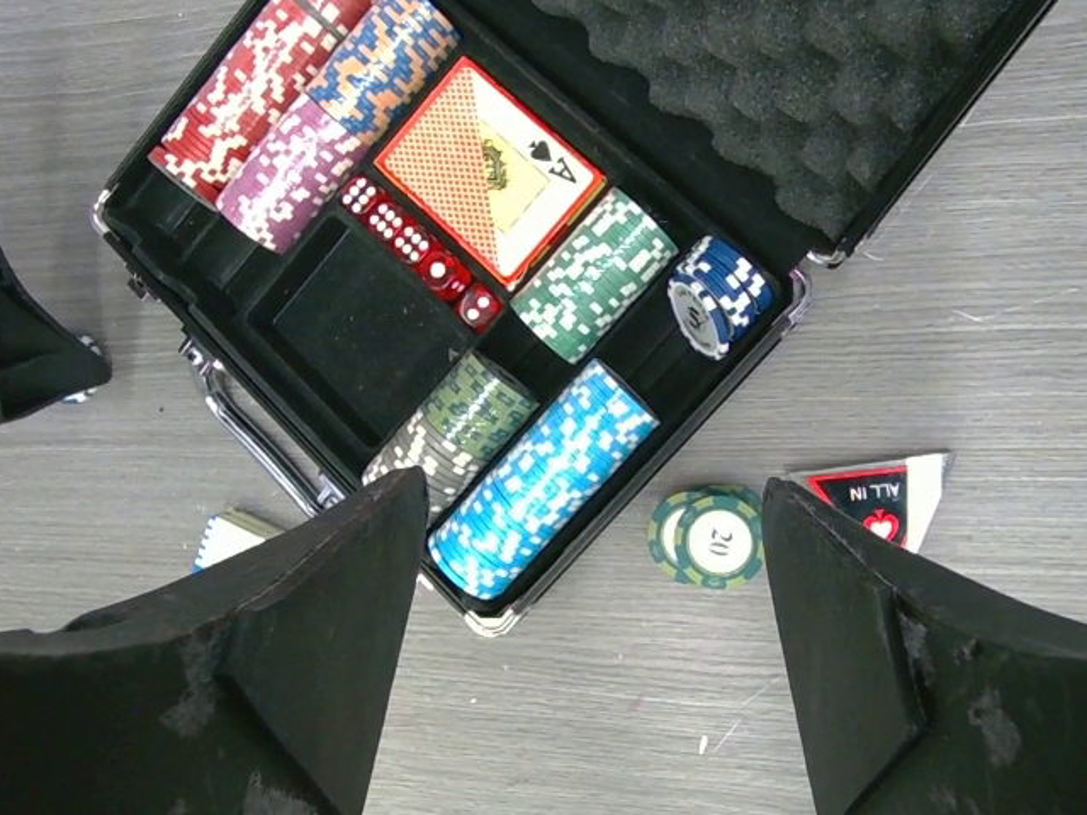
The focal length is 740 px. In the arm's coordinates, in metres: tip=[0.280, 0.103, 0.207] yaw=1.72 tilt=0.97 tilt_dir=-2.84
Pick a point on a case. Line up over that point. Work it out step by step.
Case: pixel (761, 111)
Going straight down, the gripper lands at: (686, 476)
Error right in the picture ≈ 0.034 m
Error up in the picture ≈ 0.133 m
Picture right, in the arm's axes = (cos(yaw), sin(yaw)) = (cos(1.72), sin(1.72)) = (-0.149, 0.989)
Picture up, in the arm's axes = (-sin(yaw), cos(yaw)) = (-0.989, -0.149)
Move = error right · picture right + error up · picture up = 0.034 · (-0.149, 0.989) + 0.133 · (-0.989, -0.149) = (-0.137, 0.014) m
Goal = tip + move = (0.280, 0.103) + (-0.137, 0.014) = (0.143, 0.117) m
Length of the move = √((-0.137)² + 0.014²) = 0.138 m
Lined up to begin with (within 0.02 m)? 0.138 ≥ 0.02, so no
